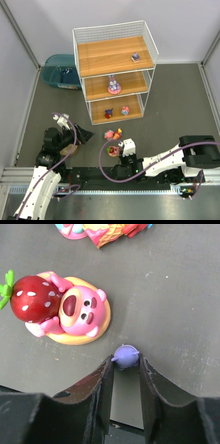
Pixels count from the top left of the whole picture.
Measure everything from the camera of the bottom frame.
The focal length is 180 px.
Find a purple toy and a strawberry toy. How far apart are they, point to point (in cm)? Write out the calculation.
Purple toy: pixel (126, 355), depth ≈ 13.8 cm
Strawberry toy: pixel (63, 311), depth ≈ 11.9 cm
Offset across the image ≈ 5.2 cm
Depth offset = 13.8 − 11.9 = 1.9 cm
Total distance = √(offset across the image² + depth offset²) = √(5.2² + 1.9²) = 5.5 cm
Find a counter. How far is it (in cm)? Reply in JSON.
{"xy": [191, 292], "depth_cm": 15.7}
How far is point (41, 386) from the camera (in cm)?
15.5
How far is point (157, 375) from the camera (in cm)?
10.0
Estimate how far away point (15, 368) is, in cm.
15.6
